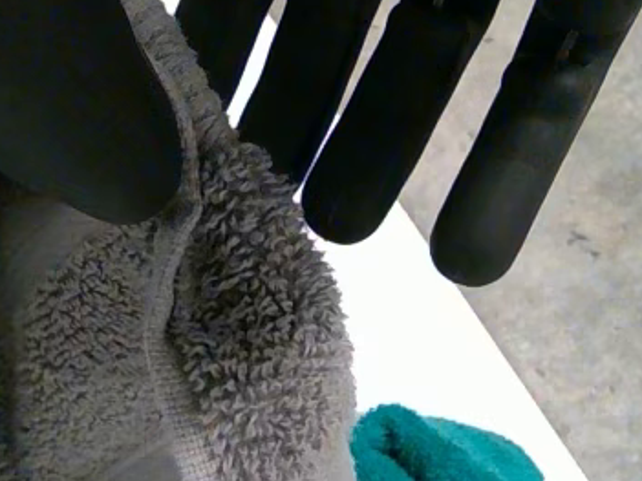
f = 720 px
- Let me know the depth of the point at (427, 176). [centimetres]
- Its depth is about 65.1 cm.
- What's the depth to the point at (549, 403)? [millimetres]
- Close to 637 mm.
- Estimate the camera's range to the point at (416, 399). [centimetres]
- Around 45.2 cm.
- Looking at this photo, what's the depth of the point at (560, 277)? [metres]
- I'd say 0.618 m.
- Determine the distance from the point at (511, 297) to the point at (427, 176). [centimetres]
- About 12.7 cm.
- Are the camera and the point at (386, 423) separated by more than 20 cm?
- yep
